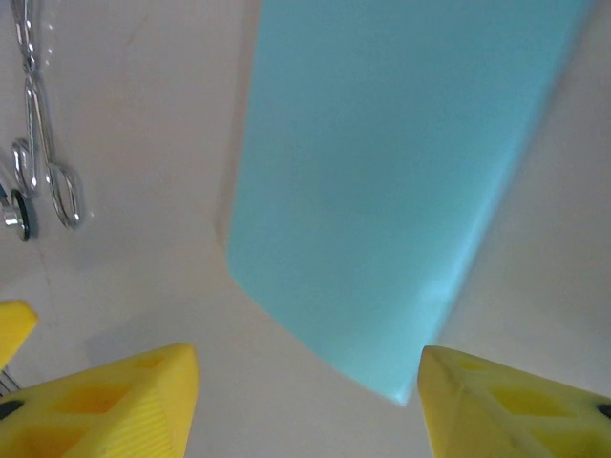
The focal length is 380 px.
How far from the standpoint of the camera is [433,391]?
3.31 inches

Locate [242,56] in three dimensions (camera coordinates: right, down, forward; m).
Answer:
(-0.024, -0.068, 0.148)

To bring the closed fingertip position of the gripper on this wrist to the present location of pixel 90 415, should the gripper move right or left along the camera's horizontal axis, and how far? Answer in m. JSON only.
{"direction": "left", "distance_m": 0.036}

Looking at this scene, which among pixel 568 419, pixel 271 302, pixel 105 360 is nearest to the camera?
pixel 568 419

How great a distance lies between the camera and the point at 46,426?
0.059 metres

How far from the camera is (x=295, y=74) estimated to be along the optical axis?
5.34 inches

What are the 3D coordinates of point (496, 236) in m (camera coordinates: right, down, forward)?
(0.056, 0.002, 0.109)

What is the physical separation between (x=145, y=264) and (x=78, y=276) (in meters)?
0.102

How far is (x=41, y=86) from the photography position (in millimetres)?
253

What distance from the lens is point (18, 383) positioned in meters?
0.477

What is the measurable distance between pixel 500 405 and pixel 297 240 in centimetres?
9.9

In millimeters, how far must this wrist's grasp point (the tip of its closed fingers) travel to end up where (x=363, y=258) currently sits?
53

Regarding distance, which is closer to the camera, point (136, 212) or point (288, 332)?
point (288, 332)

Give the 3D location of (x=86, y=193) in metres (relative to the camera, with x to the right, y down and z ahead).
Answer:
(-0.147, -0.024, 0.251)

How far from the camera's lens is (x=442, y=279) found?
12.1 centimetres

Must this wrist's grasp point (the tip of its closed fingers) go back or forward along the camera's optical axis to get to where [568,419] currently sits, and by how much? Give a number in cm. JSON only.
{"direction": "back", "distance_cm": 3.4}

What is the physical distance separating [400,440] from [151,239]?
0.536 ft

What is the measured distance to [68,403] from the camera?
0.068 m

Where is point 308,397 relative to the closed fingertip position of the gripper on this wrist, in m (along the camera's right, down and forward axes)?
(0.001, 0.043, 0.077)

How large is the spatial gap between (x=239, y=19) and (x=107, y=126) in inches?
4.62

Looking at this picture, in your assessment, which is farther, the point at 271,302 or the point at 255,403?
the point at 255,403

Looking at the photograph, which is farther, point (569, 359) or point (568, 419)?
point (569, 359)

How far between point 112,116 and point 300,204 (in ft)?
0.449

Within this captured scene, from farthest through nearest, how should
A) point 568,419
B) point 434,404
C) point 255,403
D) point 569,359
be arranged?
1. point 255,403
2. point 569,359
3. point 434,404
4. point 568,419

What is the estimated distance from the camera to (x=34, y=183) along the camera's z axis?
28.9 centimetres

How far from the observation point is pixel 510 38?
3.78 inches
